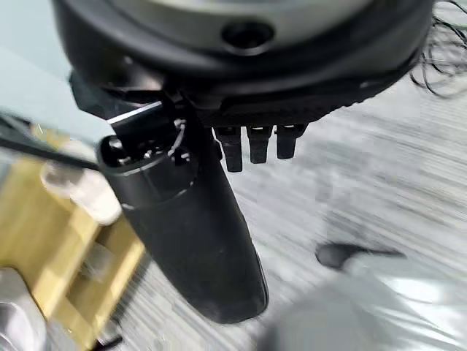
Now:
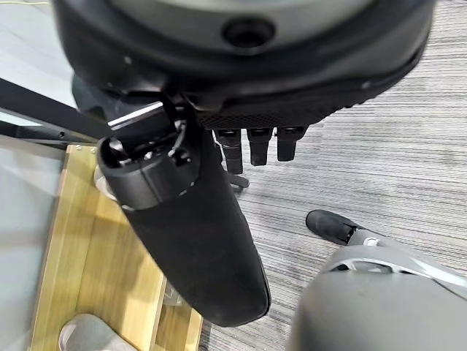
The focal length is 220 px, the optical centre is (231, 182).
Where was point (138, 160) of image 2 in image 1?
on the gripper
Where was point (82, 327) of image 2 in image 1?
[5, 276]
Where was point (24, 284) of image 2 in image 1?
out of view
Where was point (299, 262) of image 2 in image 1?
hidden
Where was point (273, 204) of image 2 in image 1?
hidden
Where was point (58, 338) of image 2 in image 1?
out of view
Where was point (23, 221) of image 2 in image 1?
out of view
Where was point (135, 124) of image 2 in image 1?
on the gripper
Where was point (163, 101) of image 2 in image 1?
on the gripper
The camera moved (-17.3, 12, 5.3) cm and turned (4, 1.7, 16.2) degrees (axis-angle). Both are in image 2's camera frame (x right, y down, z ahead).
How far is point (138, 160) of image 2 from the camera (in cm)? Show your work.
Match in image 1: it moves with the camera, so can't triangulate
Depth by eye ≈ 5.7 cm
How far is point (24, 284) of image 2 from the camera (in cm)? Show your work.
Match in image 1: out of view, so can't triangulate
Depth by eye ≈ 41.3 cm
